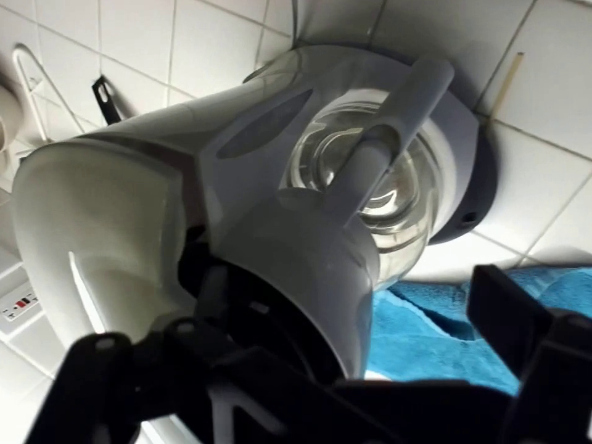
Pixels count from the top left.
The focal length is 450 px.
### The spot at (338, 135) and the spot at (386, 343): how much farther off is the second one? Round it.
About 0.15m

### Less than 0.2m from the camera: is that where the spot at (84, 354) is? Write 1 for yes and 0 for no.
1

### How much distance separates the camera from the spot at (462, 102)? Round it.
About 0.42m

